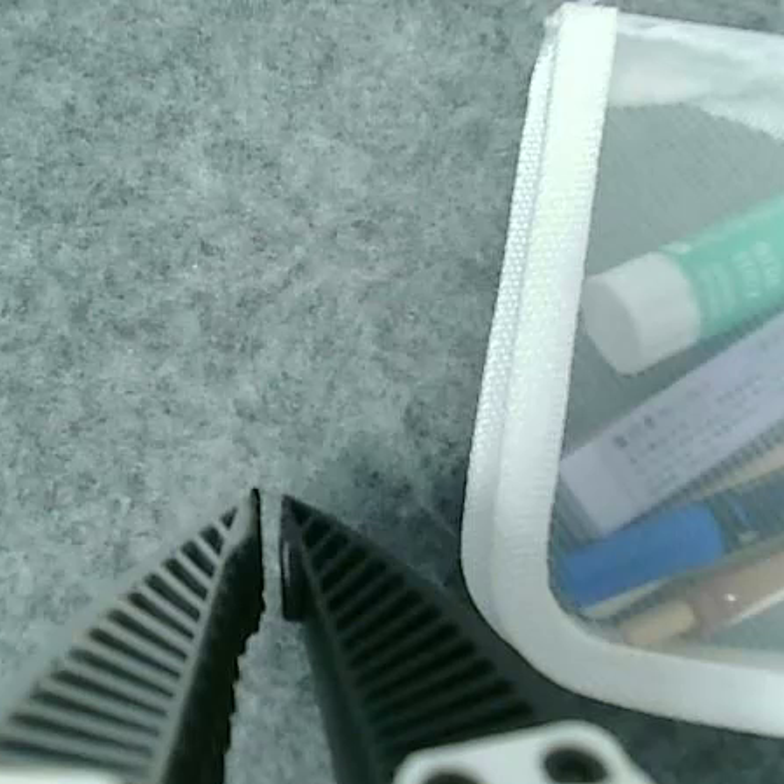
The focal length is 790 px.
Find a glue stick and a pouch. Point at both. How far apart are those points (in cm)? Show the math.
Glue stick: pixel (744, 262), depth ≈ 15.6 cm
Pouch: pixel (512, 386), depth ≈ 14.7 cm
Difference across the image ≈ 5.4 cm
Depth difference = 15.6 - 14.7 = 0.9 cm
Straight-line distance = sqrt(difference across the image^2 + depth difference^2) = sqrt(5.4^2 + 0.9^2) = 5.5 cm
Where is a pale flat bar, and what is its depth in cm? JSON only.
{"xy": [709, 428], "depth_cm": 15.3}
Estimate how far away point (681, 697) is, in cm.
13.6
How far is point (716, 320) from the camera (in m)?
0.155
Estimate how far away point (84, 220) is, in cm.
17.4
